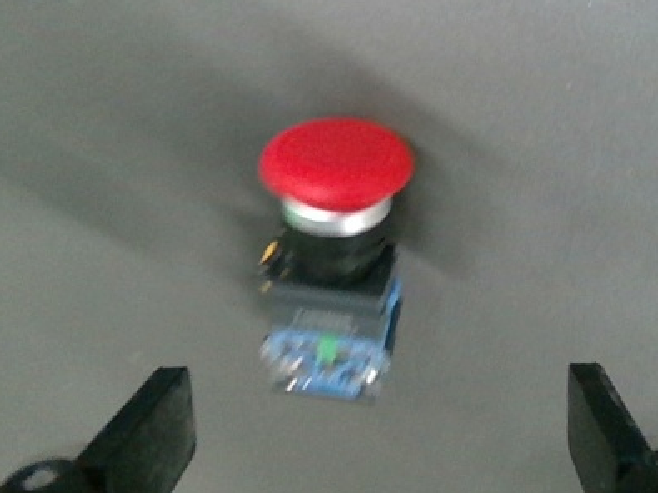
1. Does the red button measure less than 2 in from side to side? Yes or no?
Yes.
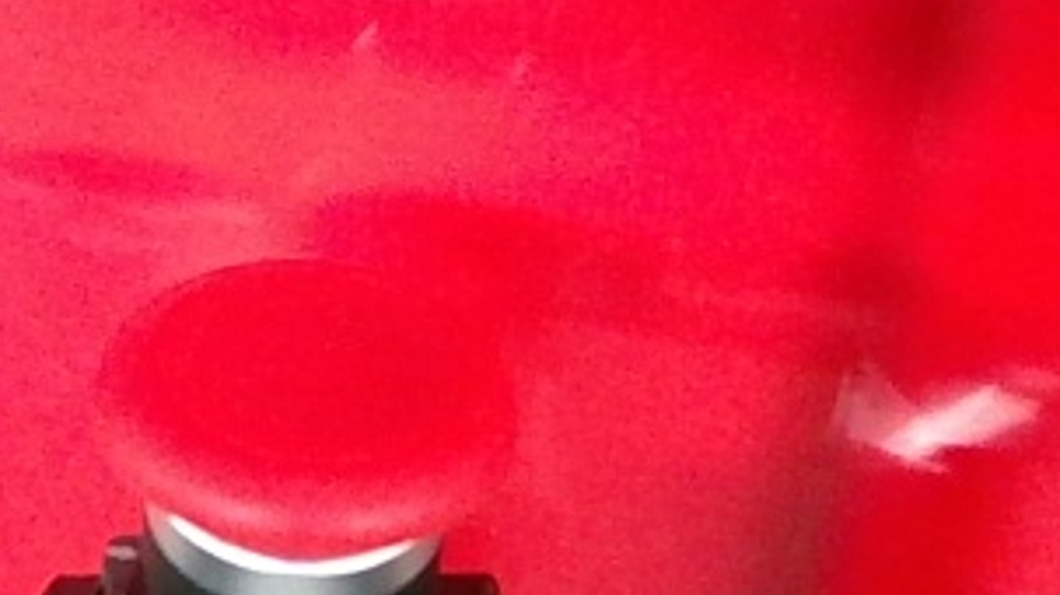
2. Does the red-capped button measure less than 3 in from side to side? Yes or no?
Yes.
